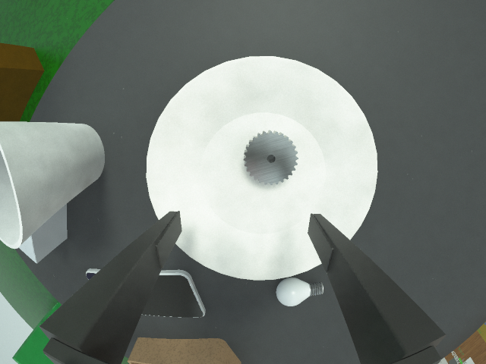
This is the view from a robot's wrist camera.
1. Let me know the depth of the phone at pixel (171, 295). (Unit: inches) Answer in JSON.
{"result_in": 8.4}
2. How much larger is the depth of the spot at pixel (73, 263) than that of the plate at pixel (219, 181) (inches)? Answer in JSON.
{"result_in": 1.9}
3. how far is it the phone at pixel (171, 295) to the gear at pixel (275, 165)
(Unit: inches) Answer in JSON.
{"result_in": 7.2}
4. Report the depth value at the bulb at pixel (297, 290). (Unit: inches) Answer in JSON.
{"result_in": 7.2}
